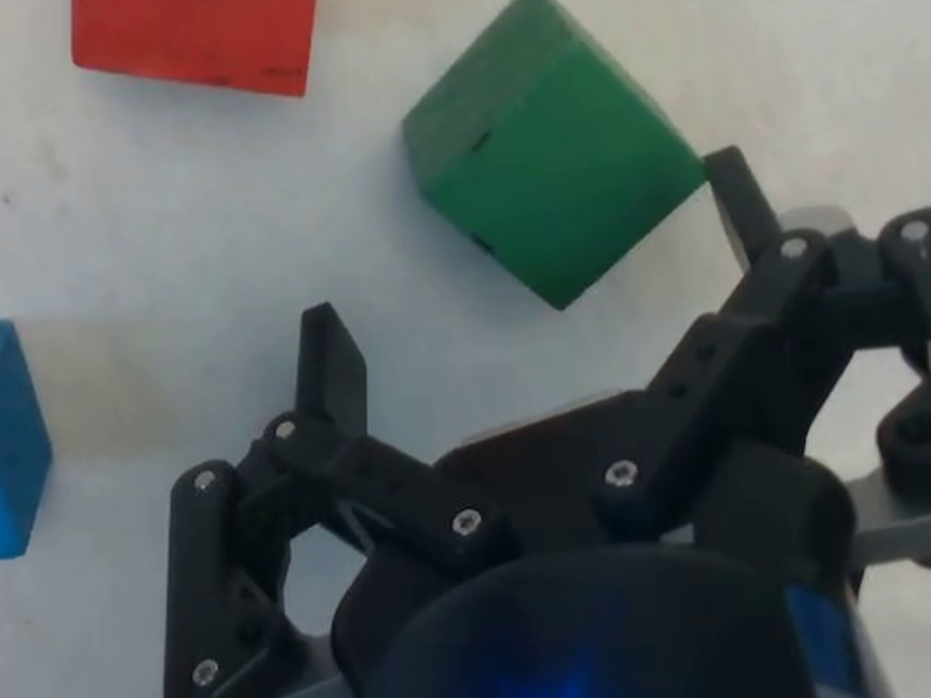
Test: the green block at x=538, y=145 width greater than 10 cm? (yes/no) No
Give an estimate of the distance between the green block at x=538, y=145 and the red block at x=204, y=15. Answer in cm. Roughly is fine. 8 cm
